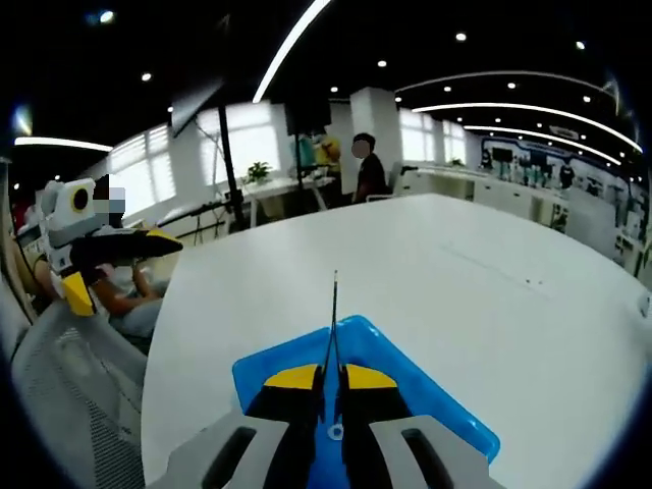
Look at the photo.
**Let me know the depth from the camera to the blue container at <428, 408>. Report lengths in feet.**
0.4 ft

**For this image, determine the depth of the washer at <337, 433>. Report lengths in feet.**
0.4 ft

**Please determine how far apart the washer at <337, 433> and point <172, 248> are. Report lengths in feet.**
0.8 ft

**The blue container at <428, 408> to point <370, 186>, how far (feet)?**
6.3 ft

